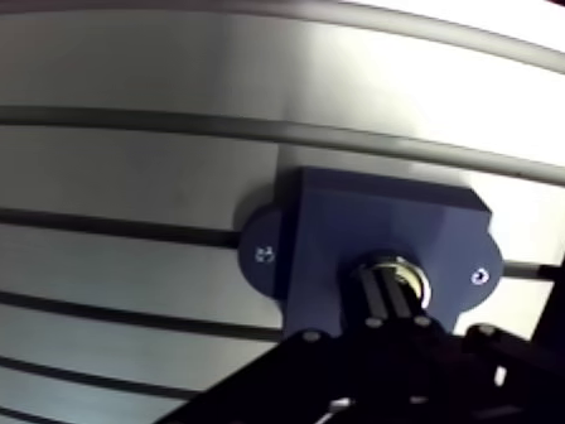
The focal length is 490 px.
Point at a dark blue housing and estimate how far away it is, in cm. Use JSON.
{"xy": [390, 234], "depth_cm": 18.0}
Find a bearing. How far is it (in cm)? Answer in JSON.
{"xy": [404, 269], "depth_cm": 17.9}
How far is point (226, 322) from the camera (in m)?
0.231
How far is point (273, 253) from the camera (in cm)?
20.1
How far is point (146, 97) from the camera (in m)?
0.180
